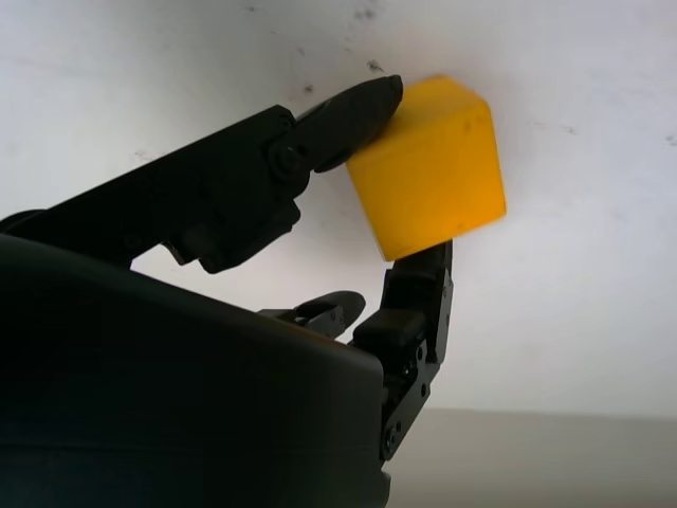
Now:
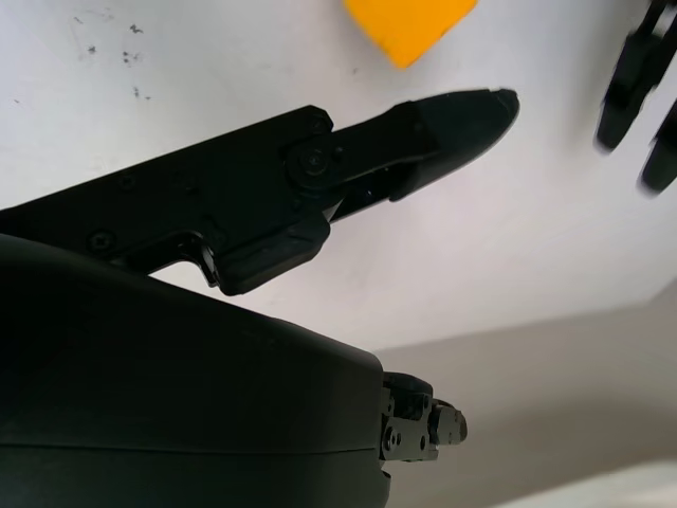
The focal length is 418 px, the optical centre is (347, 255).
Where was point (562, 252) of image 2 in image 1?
out of view
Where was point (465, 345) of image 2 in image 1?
[624, 429]
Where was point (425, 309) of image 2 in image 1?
[592, 388]
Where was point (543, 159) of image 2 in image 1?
out of view
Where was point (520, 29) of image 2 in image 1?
out of view
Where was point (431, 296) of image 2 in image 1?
[607, 379]
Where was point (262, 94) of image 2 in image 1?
[513, 158]
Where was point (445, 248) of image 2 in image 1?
[659, 341]
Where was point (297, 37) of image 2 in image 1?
[605, 90]
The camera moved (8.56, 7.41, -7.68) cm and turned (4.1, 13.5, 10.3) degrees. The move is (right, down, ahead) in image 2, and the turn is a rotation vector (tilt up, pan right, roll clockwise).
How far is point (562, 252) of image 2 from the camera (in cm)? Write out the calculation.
Same point in image 1: out of view, so can't triangulate
Estimated depth ≈ 59.1 cm
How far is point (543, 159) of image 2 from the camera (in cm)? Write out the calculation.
Same point in image 1: out of view, so can't triangulate
Estimated depth ≈ 42.6 cm
